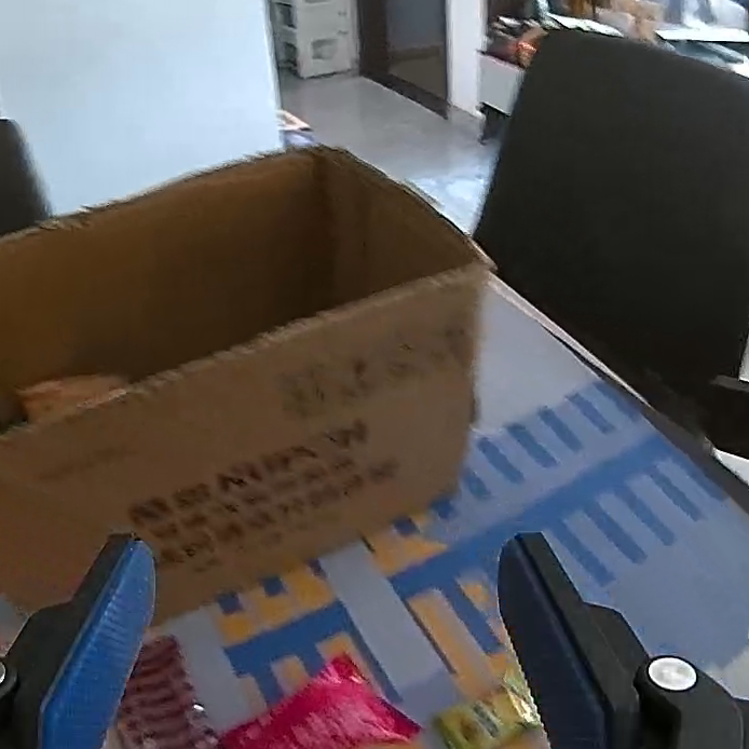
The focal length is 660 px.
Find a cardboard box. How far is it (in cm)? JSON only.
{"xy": [276, 438], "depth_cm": 25.8}
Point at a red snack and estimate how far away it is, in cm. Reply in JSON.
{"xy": [336, 716], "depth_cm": 24.0}
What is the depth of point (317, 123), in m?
2.941
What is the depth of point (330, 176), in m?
0.360
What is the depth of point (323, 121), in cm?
293.6
